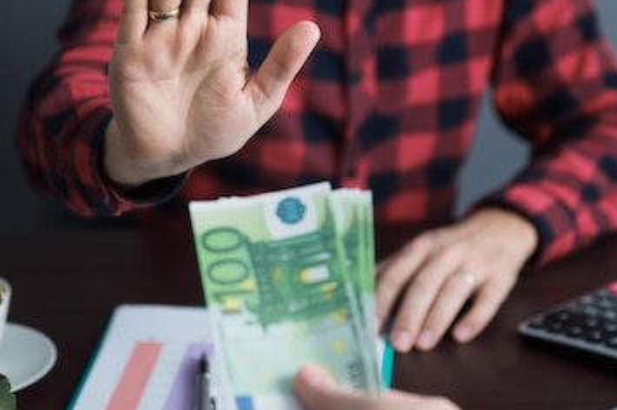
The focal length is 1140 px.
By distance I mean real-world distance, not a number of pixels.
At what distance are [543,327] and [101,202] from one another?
0.49 metres

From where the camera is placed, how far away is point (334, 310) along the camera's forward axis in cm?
86

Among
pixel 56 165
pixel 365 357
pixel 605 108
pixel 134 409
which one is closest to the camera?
pixel 365 357

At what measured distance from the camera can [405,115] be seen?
76.6 inches

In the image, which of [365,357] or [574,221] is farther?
[574,221]

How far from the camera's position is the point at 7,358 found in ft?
3.67

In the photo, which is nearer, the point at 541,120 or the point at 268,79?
the point at 268,79

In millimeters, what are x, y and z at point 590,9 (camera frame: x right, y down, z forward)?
(484, -337, 1977)

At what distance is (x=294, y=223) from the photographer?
876 millimetres

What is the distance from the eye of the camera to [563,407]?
3.46 ft

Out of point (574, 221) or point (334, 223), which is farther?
point (574, 221)

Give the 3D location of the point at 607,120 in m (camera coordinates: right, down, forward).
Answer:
(0.47, -0.13, 1.82)

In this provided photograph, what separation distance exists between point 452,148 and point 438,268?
760 mm

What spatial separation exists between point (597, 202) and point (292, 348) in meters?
0.82

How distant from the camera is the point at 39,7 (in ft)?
7.92

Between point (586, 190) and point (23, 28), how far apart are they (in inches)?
53.3

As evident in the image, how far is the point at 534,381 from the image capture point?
1.11m

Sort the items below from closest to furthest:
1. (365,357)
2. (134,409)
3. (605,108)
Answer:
(365,357)
(134,409)
(605,108)

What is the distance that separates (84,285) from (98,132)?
0.73 ft

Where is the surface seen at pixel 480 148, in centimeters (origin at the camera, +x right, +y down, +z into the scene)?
(40, -13, 269)

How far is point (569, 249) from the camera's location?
1.48 meters

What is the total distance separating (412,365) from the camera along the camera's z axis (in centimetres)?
115

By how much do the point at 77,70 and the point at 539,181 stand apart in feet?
2.11
